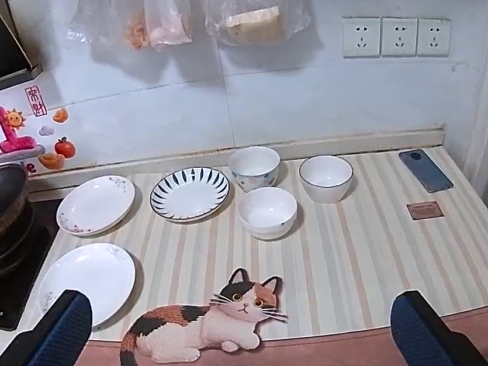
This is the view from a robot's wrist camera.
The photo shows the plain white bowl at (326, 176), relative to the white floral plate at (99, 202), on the right.
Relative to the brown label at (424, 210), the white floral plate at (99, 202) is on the left in the image.
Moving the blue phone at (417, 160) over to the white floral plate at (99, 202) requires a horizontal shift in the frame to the left.
